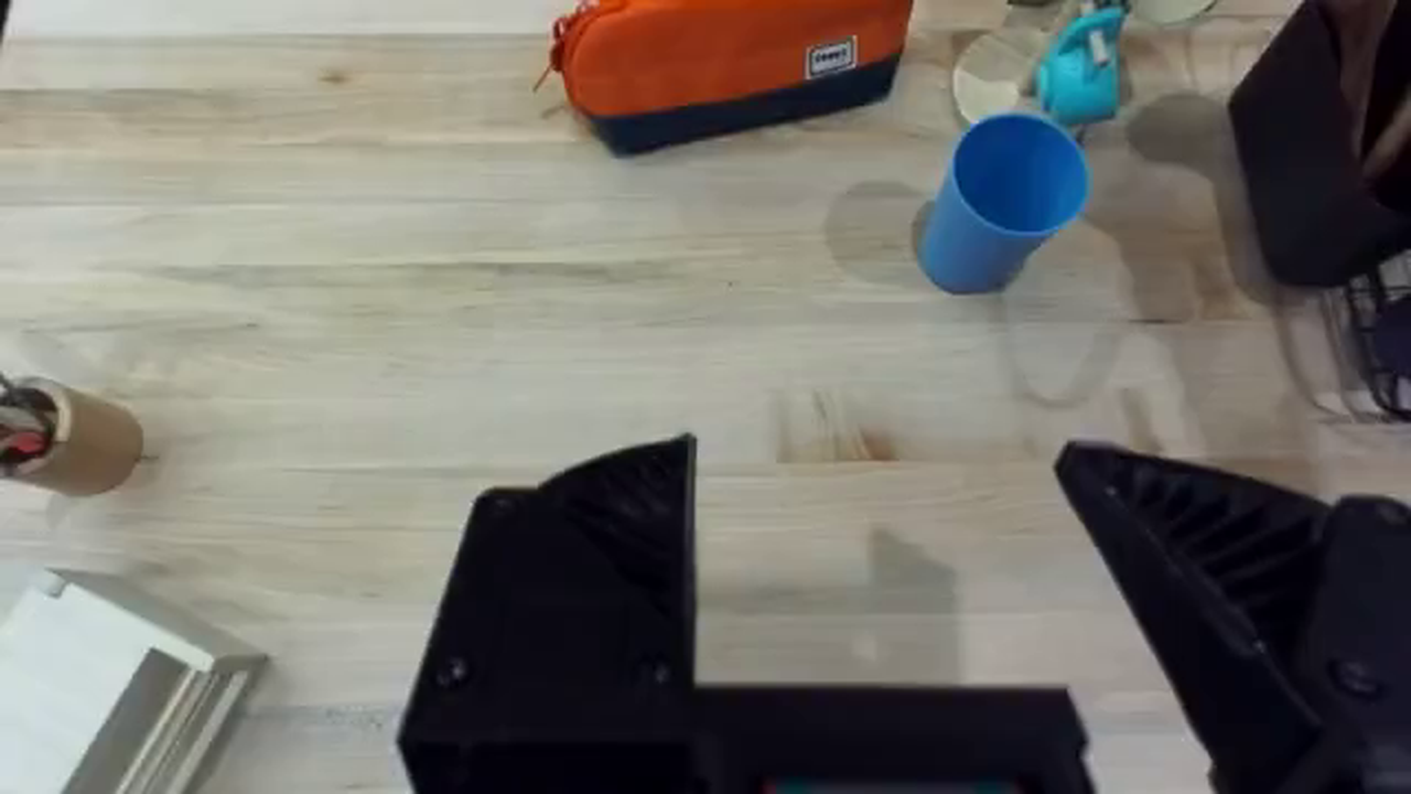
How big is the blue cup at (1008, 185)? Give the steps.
True size ~ 11.5 cm
Edges: (922, 269), (1065, 131)
Apparent size = sqrt((1065 - 922)**2 + (269 - 131)**2) = 199 px
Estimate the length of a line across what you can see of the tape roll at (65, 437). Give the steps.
True size ~ 5.8 cm
Edges: (56, 490), (86, 395)
Apparent size = sqrt((86 - 56)**2 + (490 - 395)**2) = 100 px
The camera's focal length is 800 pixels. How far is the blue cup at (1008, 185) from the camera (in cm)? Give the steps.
Distance = focal length * true size / apparent size = 800 * 11.5 / 199 = 46.2 cm
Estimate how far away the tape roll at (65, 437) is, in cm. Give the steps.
Distance = focal length * true size / apparent size = 800 * 5.8 / 100 = 46.4 cm
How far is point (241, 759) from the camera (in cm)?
45.3
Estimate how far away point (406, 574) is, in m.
0.481
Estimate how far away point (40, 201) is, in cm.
55.7
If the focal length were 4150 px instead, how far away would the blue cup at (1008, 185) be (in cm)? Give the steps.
Distance = focal length * true size / apparent size = 4150 * 11.5 / 199 = 239.8 cm
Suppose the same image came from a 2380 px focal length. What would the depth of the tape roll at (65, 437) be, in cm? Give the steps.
Distance = focal length * true size / apparent size = 2380 * 5.8 / 100 = 138.0 cm
